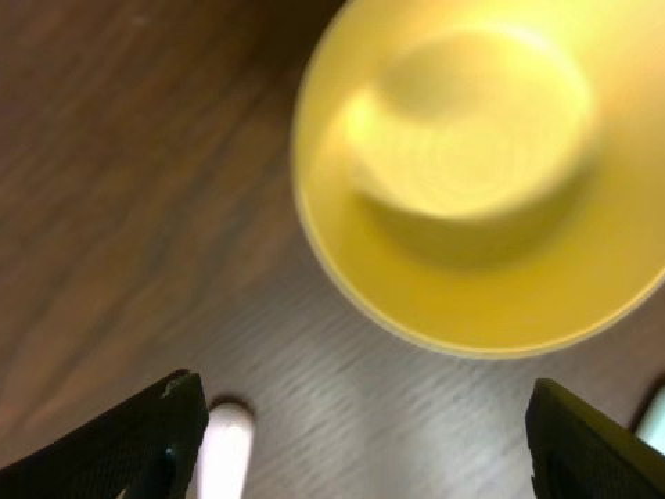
Find the depth of point (220, 180). Reply in plain English.

Judging by eye, point (220, 180) is 18.0 centimeters from the camera.

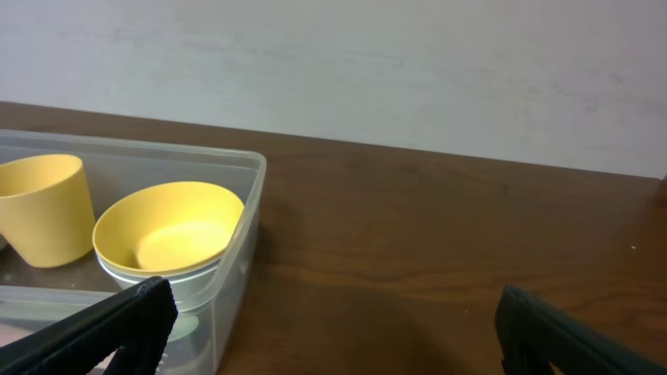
Find the depth of point (484, 286). Reply in plain English.

Judging by eye, point (484, 286) is 33.9 centimeters from the camera.

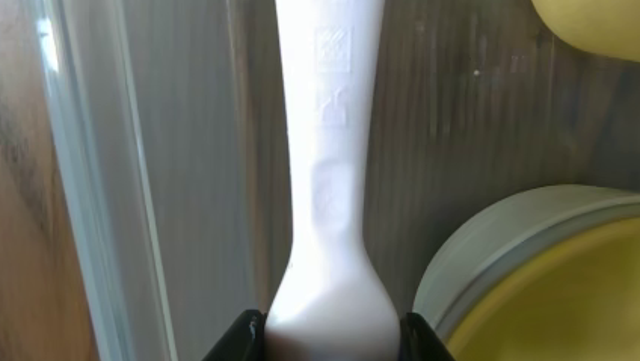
Find the depth of point (504, 280). Reply in plain English.

Judging by eye, point (504, 280) is 12.7 centimeters from the camera.

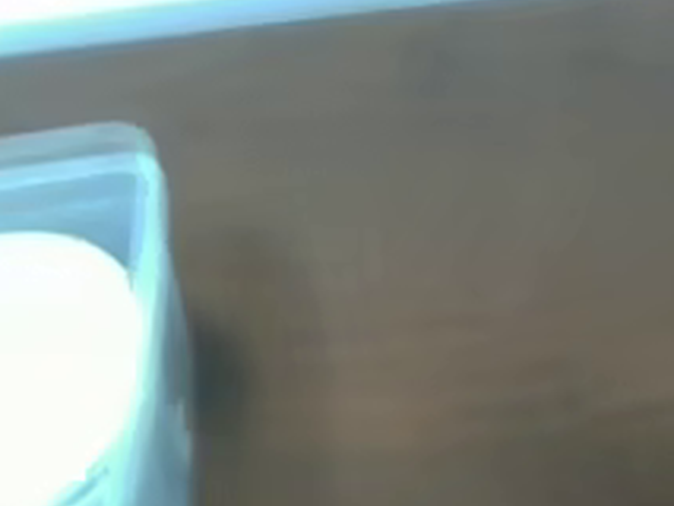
Find the depth of point (280, 289). Reply in plain English.

Judging by eye, point (280, 289) is 44.4 centimeters from the camera.

